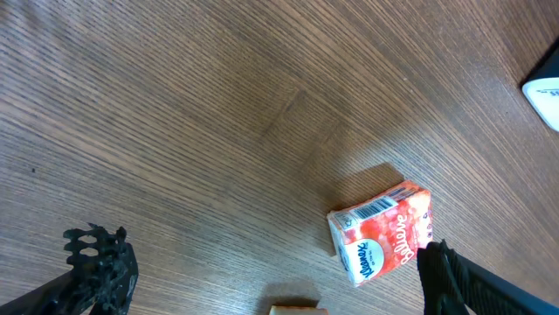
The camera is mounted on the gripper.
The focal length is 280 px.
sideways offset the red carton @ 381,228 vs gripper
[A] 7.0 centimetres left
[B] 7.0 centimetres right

[B] 7.0 centimetres right

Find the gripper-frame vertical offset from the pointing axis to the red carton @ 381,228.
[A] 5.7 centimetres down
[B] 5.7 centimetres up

[A] 5.7 centimetres down

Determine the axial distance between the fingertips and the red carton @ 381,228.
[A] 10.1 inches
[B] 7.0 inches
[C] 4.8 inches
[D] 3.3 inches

[D] 3.3 inches

